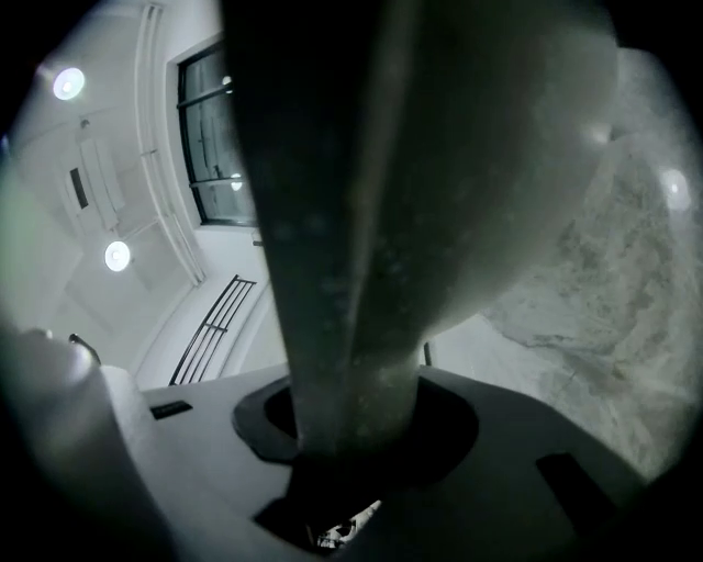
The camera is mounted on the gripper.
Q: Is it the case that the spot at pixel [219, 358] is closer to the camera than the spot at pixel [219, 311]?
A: yes
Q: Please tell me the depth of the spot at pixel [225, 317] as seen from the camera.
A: Along the camera's viewing axis, the spot at pixel [225, 317] is 9.0 feet out.
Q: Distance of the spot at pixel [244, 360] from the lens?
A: Measured from the camera, the spot at pixel [244, 360] is 7.2 feet away.
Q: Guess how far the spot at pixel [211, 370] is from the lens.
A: The depth of the spot at pixel [211, 370] is 6.3 feet.
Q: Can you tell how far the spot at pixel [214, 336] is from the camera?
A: The estimated depth of the spot at pixel [214, 336] from the camera is 8.0 feet.
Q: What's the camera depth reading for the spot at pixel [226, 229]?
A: The spot at pixel [226, 229] has a depth from the camera of 9.2 feet.
